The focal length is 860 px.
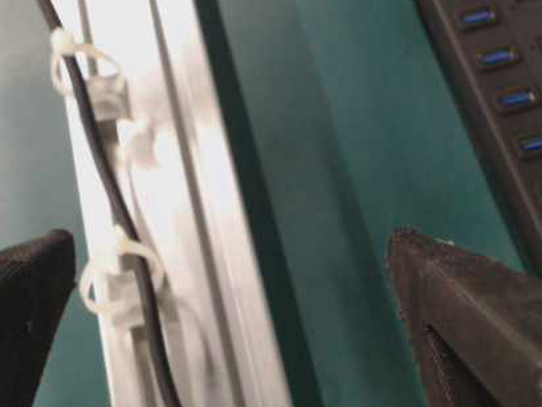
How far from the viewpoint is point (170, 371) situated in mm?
286

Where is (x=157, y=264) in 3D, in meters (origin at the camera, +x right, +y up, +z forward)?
(-0.040, -0.021, 0.298)

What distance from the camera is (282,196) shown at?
0.34 metres

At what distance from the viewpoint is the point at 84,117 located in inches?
12.55

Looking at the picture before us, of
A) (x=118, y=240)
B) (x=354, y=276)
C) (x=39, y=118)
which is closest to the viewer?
(x=118, y=240)

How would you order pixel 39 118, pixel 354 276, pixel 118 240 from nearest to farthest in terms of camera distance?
pixel 118 240 → pixel 354 276 → pixel 39 118

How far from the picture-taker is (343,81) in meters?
0.36

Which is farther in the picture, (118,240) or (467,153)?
(467,153)

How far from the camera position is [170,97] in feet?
1.12

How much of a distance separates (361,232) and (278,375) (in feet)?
0.23

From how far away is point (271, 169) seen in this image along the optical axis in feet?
1.14

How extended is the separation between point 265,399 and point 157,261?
2.36 inches

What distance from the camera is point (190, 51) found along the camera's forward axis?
34.9 cm

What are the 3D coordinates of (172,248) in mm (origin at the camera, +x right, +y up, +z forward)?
(-36, -16, 311)

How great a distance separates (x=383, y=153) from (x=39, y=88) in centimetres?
15.5

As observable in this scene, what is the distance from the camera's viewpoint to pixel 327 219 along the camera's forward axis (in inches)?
13.22

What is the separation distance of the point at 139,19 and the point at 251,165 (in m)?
0.08

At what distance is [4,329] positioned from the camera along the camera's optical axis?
0.12 metres

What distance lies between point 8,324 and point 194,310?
178 mm

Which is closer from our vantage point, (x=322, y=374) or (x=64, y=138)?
(x=322, y=374)

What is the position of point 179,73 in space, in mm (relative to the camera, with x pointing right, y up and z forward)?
(-37, 52, 345)

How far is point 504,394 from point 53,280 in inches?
3.02

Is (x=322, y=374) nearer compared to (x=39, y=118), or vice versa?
(x=322, y=374)
